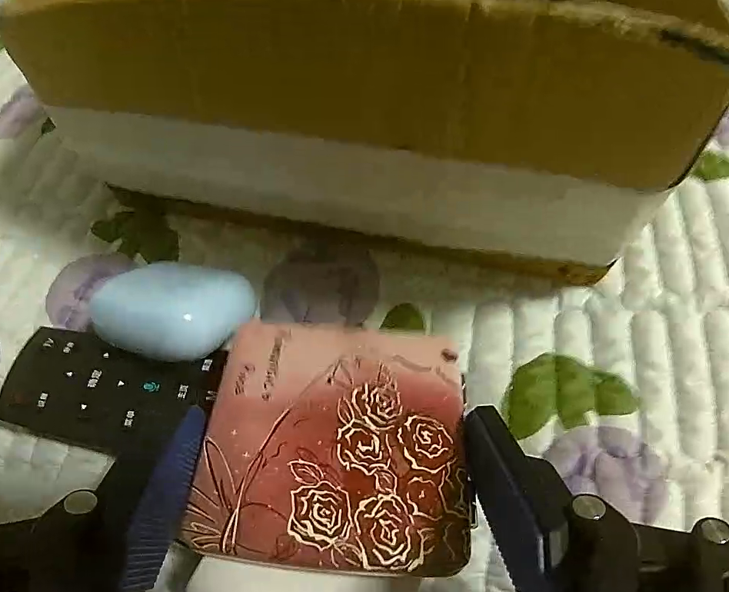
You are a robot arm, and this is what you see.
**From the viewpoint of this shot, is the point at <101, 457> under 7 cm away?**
No

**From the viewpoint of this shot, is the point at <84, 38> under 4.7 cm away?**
No

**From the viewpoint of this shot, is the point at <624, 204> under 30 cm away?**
Yes

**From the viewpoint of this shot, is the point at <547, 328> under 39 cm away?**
Yes

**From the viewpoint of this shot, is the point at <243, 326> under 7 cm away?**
No

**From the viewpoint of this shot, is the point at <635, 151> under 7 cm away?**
No

